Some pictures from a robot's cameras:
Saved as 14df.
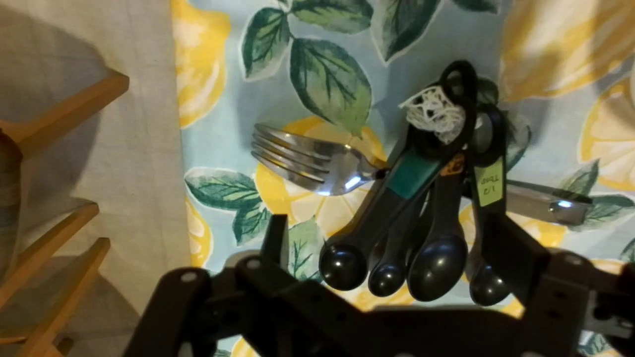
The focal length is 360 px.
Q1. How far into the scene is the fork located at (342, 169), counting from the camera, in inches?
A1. 7.5 inches

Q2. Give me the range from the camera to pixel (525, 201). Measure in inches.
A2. 8.2 inches

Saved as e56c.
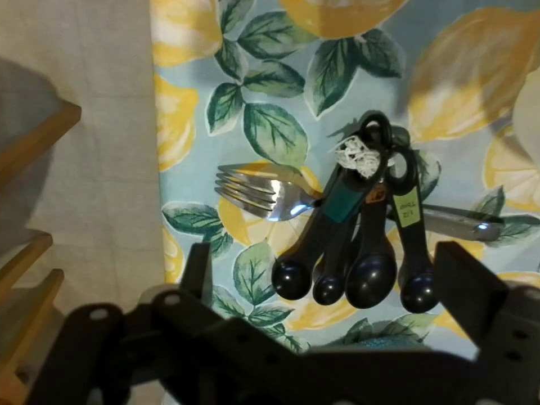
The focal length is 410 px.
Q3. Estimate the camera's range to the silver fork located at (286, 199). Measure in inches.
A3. 11.1 inches

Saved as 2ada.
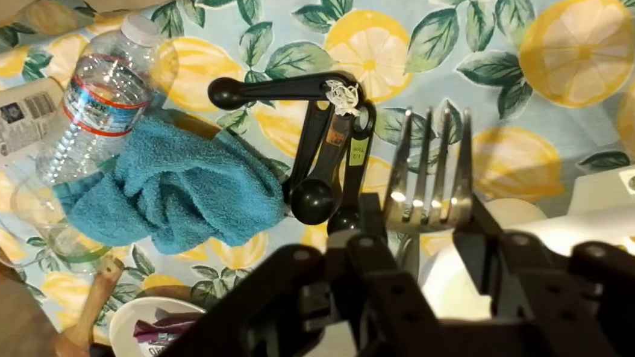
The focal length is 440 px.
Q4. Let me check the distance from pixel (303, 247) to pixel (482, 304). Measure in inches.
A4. 9.5 inches

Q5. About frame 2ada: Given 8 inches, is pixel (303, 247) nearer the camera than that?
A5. Yes

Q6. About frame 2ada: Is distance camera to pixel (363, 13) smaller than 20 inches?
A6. Yes

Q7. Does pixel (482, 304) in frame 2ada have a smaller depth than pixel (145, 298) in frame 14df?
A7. Yes

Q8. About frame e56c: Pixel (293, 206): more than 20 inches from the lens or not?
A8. No

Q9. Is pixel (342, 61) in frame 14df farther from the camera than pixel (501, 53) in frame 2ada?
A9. No

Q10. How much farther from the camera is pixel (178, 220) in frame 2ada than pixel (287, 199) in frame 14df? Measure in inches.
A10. 8.6 inches

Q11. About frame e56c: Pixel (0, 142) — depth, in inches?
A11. 41.3 inches

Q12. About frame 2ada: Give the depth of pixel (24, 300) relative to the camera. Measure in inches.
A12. 52.4 inches

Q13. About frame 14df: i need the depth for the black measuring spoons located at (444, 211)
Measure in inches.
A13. 7.9 inches

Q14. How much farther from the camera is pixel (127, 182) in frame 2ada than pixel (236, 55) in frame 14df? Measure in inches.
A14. 9.3 inches

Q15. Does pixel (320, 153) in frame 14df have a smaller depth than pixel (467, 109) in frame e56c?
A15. Yes

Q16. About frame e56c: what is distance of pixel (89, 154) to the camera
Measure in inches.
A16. 42.0 inches

